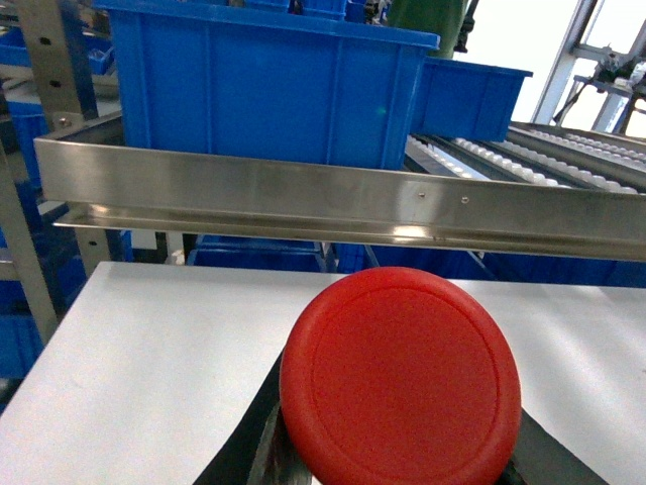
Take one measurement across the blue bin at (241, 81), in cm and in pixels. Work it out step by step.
True span ≈ 32.1 cm
Endpoints: (119, 71), (413, 97)
Span in pixels = √((413 − 119)² + (97 − 71)²) = 295 px
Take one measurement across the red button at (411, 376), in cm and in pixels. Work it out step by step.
True span ≈ 3.8 cm
Endpoints: (281, 376), (517, 376)
Span in pixels = 517 − 281 = 236 px
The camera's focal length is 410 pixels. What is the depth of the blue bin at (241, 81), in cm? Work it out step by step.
Distance from the camera = focal length × true span / span in pixels = 410 × 32.1 / 295 = 44.6 cm
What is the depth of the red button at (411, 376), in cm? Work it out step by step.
Distance from the camera = focal length × true span / span in pixels = 410 × 3.8 / 236 = 6.6 cm
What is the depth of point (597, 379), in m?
0.507
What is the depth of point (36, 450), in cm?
35.0
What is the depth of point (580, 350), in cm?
54.7
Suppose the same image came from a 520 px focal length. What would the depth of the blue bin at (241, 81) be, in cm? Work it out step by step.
Distance from the camera = focal length × true span / span in pixels = 520 × 32.1 / 295 = 56.6 cm
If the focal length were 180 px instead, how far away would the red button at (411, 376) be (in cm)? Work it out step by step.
Distance from the camera = focal length × true span / span in pixels = 180 × 3.8 / 236 = 2.9 cm
